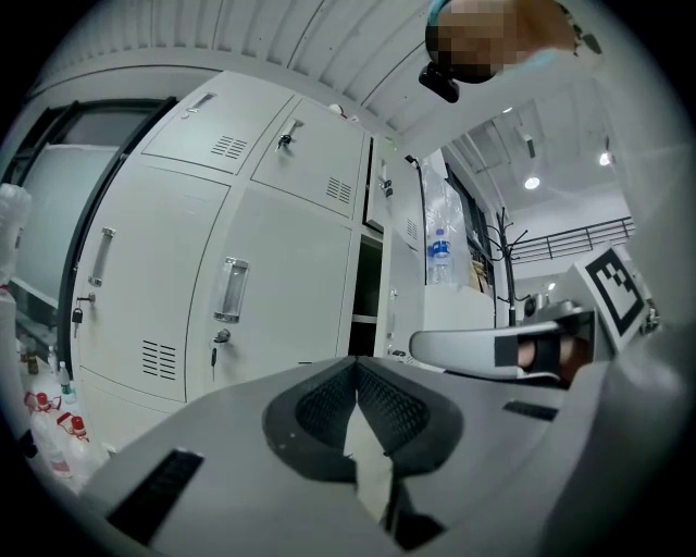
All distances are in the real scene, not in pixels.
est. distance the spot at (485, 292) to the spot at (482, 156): 162.5 inches
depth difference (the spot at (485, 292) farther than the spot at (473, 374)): 46.8 inches
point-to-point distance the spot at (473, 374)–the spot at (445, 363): 0.7 inches
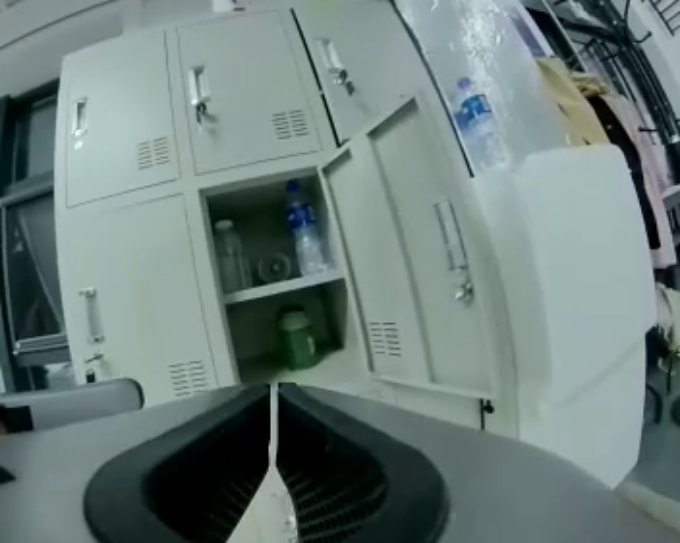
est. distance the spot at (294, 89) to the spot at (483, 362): 23.6 inches
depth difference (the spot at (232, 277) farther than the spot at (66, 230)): 8.8 inches
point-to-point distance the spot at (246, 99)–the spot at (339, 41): 10.4 inches
